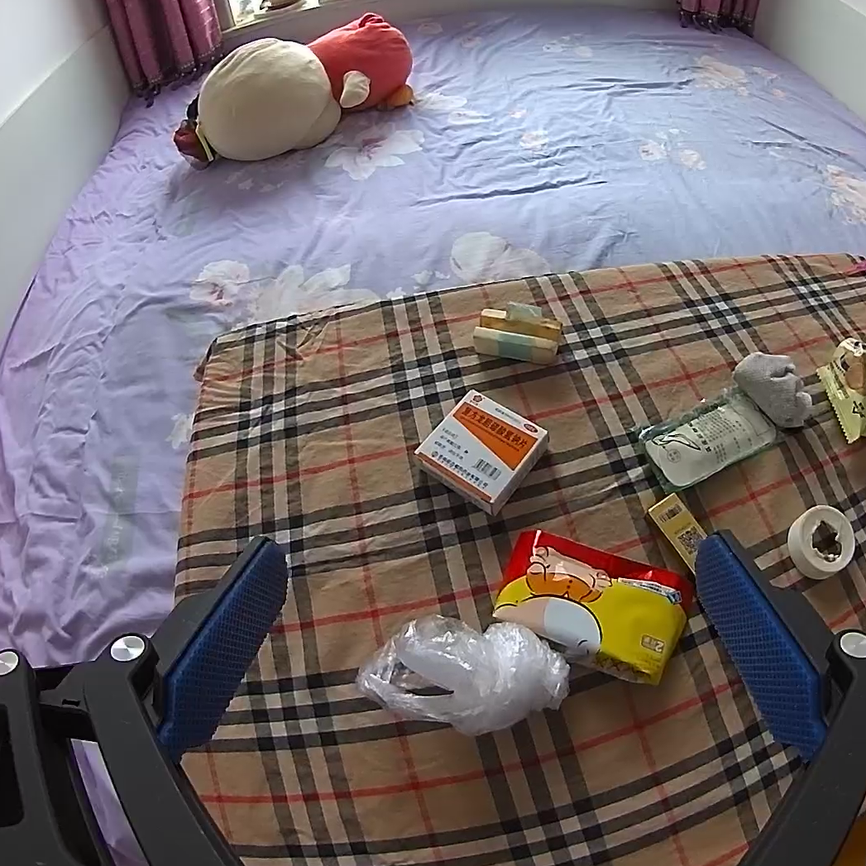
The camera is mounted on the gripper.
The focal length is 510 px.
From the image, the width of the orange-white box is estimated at 2.1 inches.
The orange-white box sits 10.0 inches from the camera.
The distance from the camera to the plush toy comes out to 31.1 inches.
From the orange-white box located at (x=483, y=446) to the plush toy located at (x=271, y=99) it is 35.5 inches.
